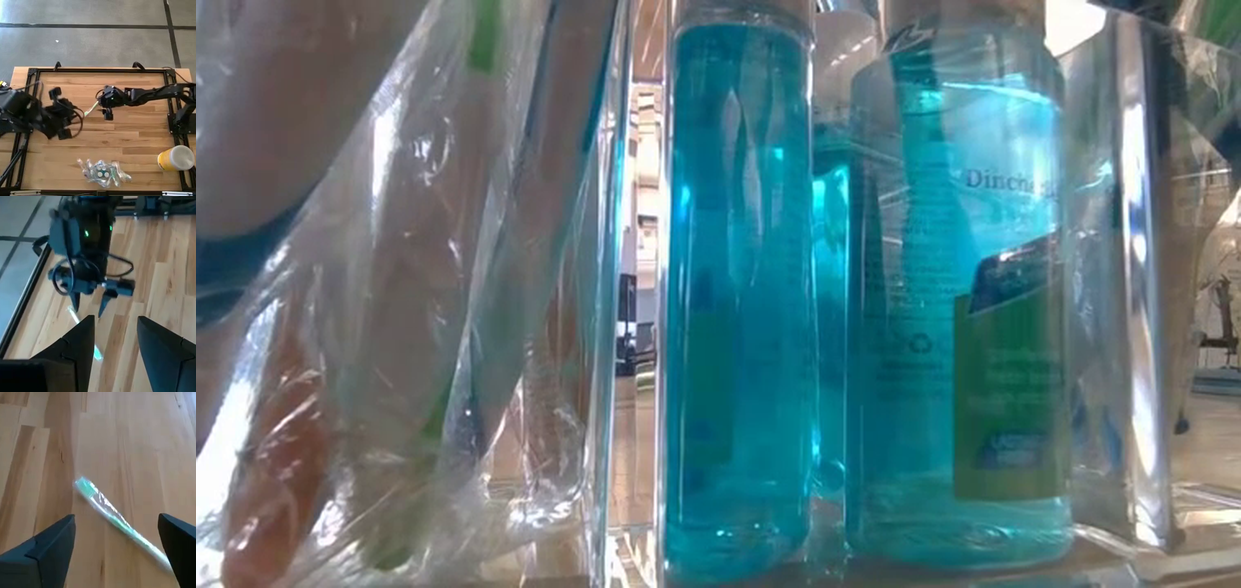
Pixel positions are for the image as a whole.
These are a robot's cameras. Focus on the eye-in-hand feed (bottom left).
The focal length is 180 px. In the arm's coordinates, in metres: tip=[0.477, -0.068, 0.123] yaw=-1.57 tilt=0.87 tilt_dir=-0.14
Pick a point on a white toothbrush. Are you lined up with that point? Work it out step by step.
White toothbrush: pixel (110, 514)
Going straight down, the gripper lands at: (96, 552)
Offset right in the picture: about 0.019 m
Offset up in the picture: about 0.049 m
Picture right, in the arm's axes = (cos(yaw), sin(yaw)) = (cos(-1.57), sin(-1.57)) = (0.001, -1.000)
Picture up, in the arm's axes = (-sin(yaw), cos(yaw)) = (1.000, 0.001)
Move = offset right * picture right + offset up * picture up = 0.019 * (0.001, -1.000) + 0.049 * (1.000, 0.001) = (0.049, -0.019) m
Goal = tip + move = (0.477, -0.068) + (0.049, -0.019) = (0.526, -0.087) m
Distance to move = sqrt(0.049^2 + (-0.019)^2) = 0.053 m
Lined up (within 0.02 m)? 0.053 >= 0.02, so no
